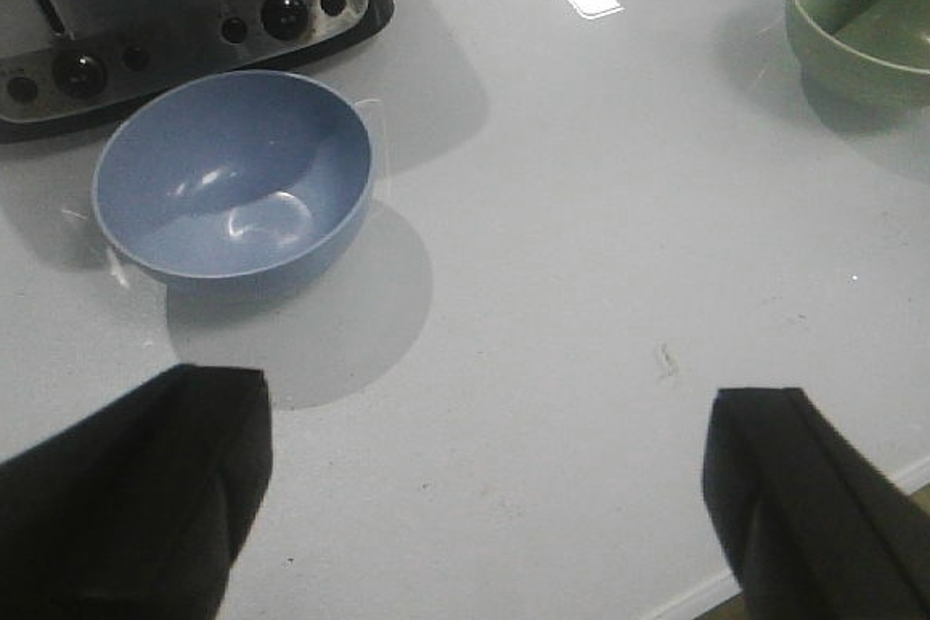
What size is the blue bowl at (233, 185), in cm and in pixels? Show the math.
True span ≈ 12.8 cm
Opposite edges: (93, 183), (370, 183)
Span in the image = 370 − 93 = 277 px
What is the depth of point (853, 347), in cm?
39.3
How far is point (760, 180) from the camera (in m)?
0.45
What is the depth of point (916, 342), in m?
0.40
